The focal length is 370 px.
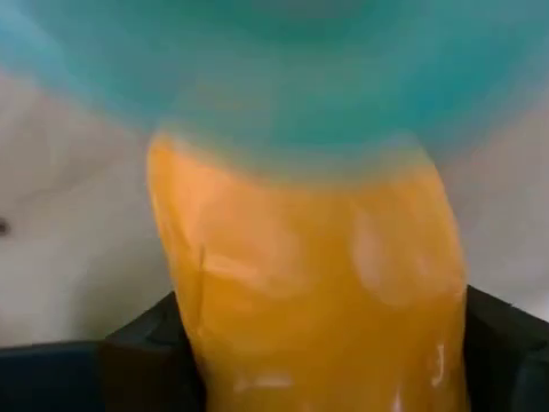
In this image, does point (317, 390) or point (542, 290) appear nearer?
point (317, 390)

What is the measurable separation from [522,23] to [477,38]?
10 millimetres

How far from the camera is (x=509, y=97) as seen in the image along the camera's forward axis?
8.7cm

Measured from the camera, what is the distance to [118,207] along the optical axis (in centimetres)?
11.7

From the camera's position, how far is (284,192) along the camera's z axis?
0.073 m

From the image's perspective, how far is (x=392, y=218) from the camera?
0.073 m

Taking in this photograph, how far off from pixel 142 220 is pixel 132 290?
3.0 cm

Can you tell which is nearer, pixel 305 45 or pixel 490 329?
pixel 490 329

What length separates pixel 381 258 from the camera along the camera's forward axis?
0.069 metres

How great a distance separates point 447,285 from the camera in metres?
0.073

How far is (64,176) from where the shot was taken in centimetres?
11.5

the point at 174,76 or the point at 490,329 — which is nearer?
the point at 490,329

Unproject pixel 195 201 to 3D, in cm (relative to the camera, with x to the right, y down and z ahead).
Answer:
(-1.6, -0.1, 7.6)

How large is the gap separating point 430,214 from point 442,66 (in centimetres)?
3.6

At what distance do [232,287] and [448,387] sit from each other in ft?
0.152

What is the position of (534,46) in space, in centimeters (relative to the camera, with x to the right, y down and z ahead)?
(5.9, -3.6, 8.1)

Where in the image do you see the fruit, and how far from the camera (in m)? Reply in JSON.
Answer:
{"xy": [311, 299], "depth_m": 0.067}

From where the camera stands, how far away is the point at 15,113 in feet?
0.352
